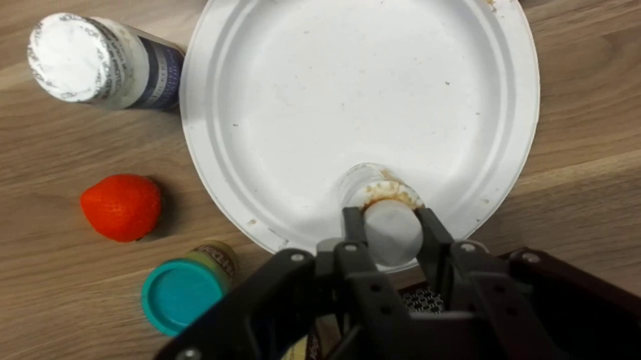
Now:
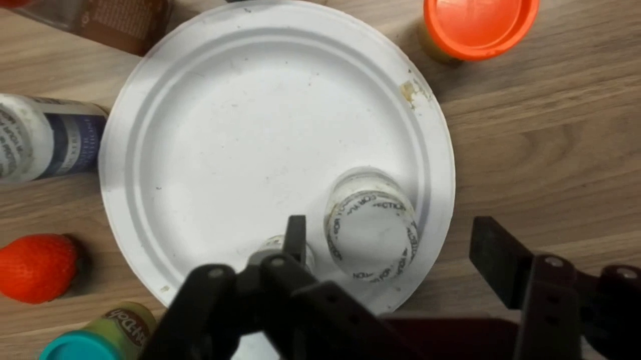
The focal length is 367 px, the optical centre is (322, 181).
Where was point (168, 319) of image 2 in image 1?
on the gripper
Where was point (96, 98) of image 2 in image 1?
[168, 36]
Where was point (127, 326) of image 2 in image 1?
[217, 258]
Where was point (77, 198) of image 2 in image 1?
[154, 140]
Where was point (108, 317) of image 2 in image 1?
[197, 251]
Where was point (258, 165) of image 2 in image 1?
[333, 91]
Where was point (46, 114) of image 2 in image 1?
[139, 37]
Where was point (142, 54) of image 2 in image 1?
out of view
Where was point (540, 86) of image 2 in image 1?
out of view
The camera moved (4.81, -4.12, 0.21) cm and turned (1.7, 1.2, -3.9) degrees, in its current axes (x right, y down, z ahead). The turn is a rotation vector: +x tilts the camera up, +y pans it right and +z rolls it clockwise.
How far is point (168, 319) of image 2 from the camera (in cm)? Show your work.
Match in image 1: it moves with the camera, so can't triangulate
Depth ≈ 9.2 cm
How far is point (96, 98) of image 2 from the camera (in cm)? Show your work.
Match in image 1: (168, 36)
Lens distortion: small
Corrected for the turn = (168, 36) rotated by (-1.7, -1.2, 3.9) degrees = (171, 37)
Parallax in x = 171 − 96 = 75 px
Pixels from centre = 171 − 322 = -151 px
Depth = (focal length × move right − pixels from centre × move ahead) / parallax = (367 × 4.81 − (-151) × 0.21) / 75 = (1765.27 − (-31.71)) / 75 = 1796.98 / 75 = 24.0 cm
